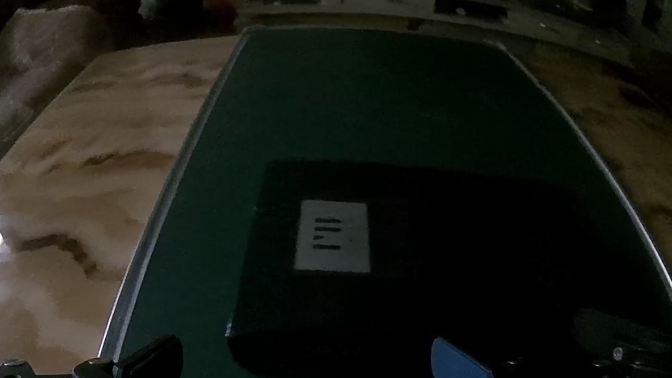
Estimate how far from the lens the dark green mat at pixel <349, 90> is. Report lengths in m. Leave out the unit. 0.522
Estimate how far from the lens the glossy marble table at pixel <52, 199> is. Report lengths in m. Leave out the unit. 0.406
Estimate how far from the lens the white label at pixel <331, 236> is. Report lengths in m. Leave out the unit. 0.263
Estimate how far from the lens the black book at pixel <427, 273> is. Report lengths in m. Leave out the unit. 0.243
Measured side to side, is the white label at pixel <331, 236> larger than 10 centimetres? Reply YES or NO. NO
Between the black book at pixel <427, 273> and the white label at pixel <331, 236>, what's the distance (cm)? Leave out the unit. 6.9
